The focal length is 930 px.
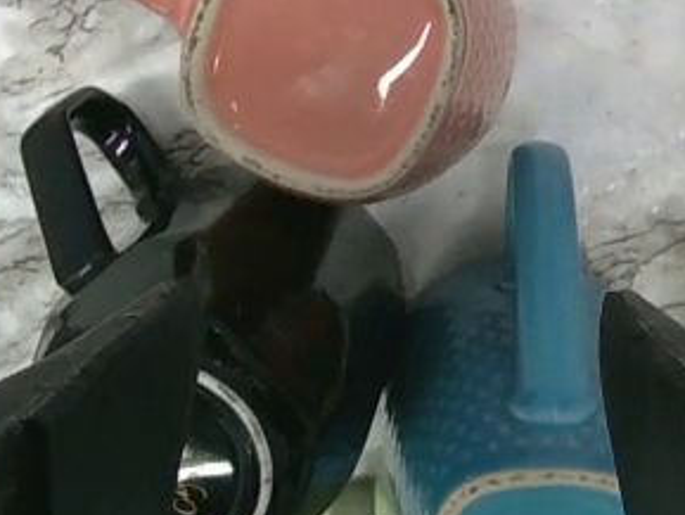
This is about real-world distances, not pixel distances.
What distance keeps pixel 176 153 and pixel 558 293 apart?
0.436 feet

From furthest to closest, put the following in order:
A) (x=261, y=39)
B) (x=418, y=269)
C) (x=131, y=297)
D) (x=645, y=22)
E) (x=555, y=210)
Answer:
(x=418, y=269) > (x=645, y=22) > (x=555, y=210) > (x=131, y=297) > (x=261, y=39)

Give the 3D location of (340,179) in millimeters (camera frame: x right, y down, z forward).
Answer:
(0, -15, 175)

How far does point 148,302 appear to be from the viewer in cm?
14.4

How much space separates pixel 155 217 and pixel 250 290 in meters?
0.071

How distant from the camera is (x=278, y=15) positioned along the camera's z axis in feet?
0.556

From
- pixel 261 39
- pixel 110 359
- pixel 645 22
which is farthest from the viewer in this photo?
pixel 645 22

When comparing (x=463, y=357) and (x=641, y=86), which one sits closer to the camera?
(x=463, y=357)

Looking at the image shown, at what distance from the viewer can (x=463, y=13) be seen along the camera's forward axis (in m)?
0.167

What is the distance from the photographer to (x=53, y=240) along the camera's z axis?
21.9 cm

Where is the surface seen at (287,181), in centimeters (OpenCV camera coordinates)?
(-1.0, -1.4, 17.7)

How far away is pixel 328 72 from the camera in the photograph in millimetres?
171

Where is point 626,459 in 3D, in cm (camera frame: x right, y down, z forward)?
(4.0, 2.8, 13.0)

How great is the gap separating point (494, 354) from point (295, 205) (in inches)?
2.53

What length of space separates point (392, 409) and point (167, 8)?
11.9 cm

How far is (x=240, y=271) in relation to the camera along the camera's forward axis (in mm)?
202

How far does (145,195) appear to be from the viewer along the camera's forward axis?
26.9cm

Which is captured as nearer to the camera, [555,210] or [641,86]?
[555,210]

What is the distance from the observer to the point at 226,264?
0.202m

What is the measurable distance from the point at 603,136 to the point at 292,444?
140 mm

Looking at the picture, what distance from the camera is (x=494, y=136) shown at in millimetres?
272

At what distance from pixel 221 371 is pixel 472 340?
2.94 inches

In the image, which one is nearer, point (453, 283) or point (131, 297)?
point (131, 297)
